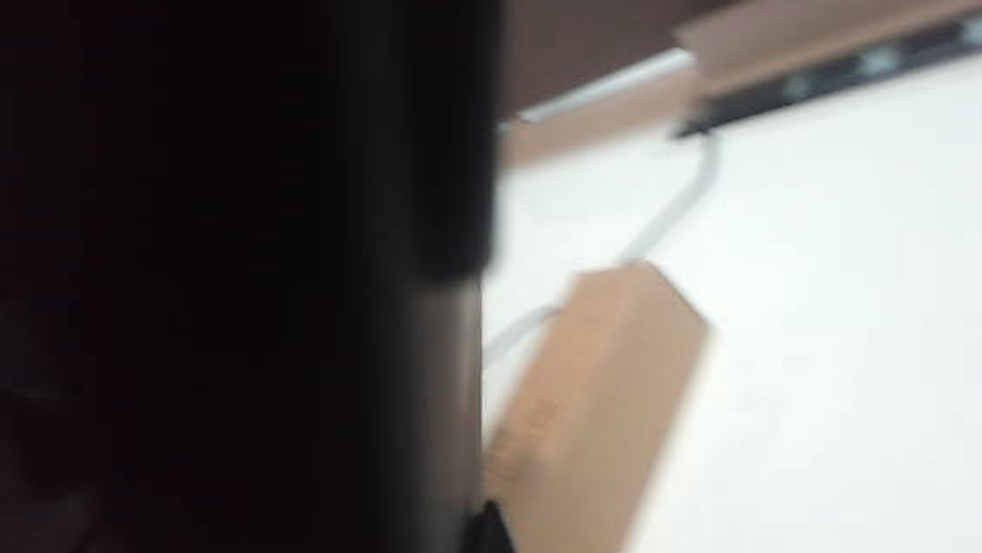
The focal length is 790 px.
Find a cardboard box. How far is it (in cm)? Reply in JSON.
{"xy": [582, 431], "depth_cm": 40.6}
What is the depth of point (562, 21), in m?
0.828
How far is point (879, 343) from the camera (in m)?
0.390
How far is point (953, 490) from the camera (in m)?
0.316
